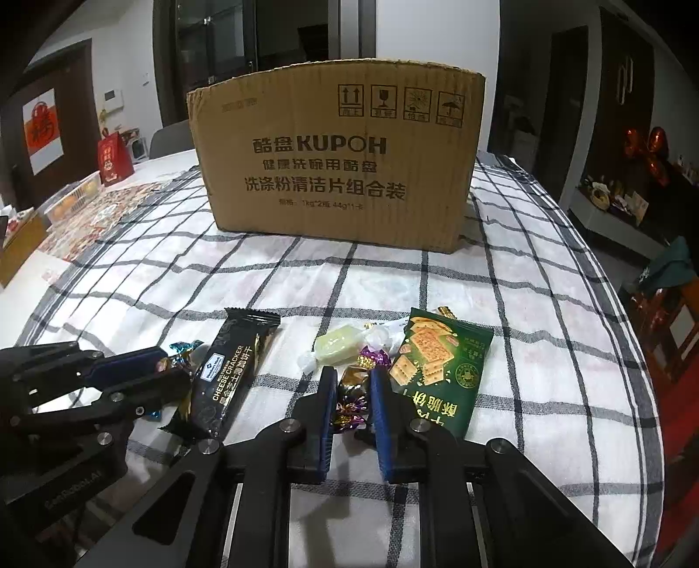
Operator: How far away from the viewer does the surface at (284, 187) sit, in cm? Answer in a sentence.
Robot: The camera is 19.9 centimeters from the surface at (284, 187).
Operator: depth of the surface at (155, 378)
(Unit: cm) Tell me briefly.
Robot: Looks like 10.3 centimeters.
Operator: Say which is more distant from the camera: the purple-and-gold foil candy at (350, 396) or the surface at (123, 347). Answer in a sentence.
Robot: I think the surface at (123, 347).
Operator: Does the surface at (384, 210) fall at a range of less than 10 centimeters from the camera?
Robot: No.
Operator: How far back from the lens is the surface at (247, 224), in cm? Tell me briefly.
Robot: 23.6 centimeters.
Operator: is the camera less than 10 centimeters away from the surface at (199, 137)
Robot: No.
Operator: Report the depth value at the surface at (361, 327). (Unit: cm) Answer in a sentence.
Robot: It's roughly 16.6 centimeters from the lens.
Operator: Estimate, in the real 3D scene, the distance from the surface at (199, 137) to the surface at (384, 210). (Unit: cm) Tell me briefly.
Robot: Looks like 17.2 centimeters.
